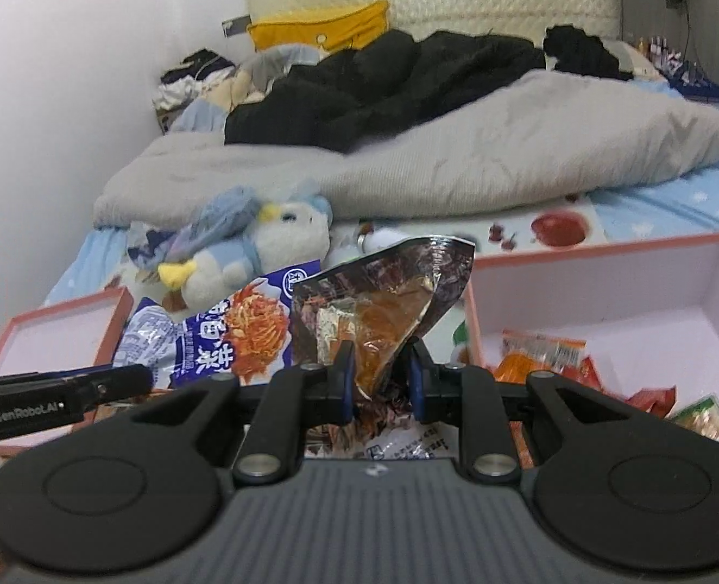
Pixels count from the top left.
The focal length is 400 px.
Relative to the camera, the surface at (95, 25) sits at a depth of 43.7 inches.
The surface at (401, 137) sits 27.6 inches from the camera.
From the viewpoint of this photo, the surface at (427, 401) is 3.7 inches away.
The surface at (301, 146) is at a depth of 29.9 inches.
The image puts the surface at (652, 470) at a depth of 1.8 inches.
